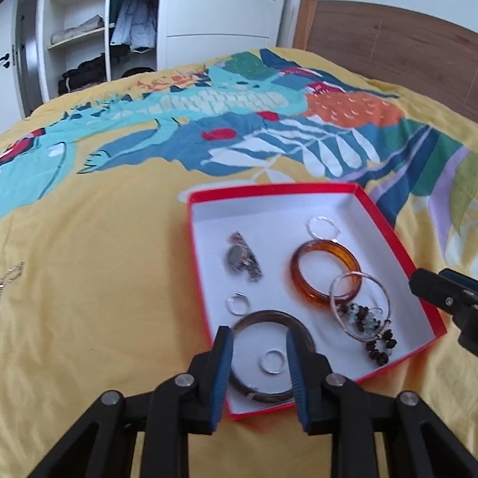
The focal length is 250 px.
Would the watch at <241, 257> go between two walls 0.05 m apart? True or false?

True

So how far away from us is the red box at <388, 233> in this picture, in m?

0.25 m

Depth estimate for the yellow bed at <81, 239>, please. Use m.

0.23 m

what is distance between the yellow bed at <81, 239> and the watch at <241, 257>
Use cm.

19 cm

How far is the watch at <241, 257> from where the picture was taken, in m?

0.23 m

